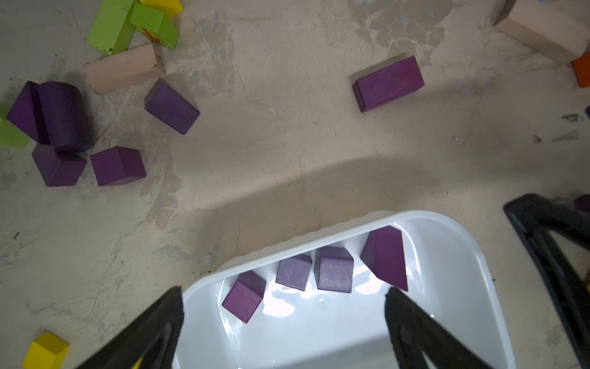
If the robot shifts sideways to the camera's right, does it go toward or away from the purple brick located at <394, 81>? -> toward
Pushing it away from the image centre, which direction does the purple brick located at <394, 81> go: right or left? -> right
